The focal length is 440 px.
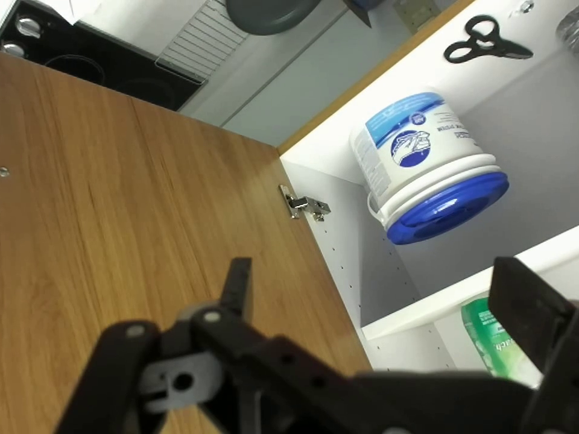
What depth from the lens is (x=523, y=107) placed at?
78.0 centimetres

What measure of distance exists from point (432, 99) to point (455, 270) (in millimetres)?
338

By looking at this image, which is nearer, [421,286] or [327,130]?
[327,130]

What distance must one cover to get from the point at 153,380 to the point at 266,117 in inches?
44.93

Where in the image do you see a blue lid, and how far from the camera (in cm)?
(449, 211), 63.8 cm

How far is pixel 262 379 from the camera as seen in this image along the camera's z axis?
0.088 metres

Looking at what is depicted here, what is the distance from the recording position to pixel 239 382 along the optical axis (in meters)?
0.095

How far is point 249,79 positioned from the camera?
1240mm

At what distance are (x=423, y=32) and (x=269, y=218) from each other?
32.2 cm

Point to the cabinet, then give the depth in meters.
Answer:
(546,157), 0.762 meters

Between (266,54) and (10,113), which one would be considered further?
(266,54)

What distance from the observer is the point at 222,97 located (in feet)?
4.243

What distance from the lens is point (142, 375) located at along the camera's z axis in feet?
0.321

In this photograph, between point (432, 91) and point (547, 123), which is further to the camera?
point (547, 123)

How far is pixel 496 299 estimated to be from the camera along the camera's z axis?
15.6 centimetres

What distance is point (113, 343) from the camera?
0.102m

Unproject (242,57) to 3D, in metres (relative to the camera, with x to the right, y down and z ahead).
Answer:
(-0.131, -0.441, 1.221)

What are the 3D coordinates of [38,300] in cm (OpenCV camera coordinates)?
(-17.2, 5.7, 30.1)

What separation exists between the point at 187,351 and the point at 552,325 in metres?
0.100
